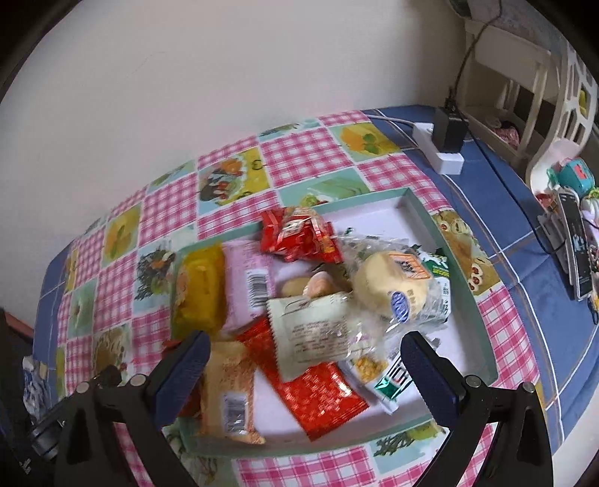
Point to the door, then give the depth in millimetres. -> I'd need a view that shows the door, and this one doesn't.
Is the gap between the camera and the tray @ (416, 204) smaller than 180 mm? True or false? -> False
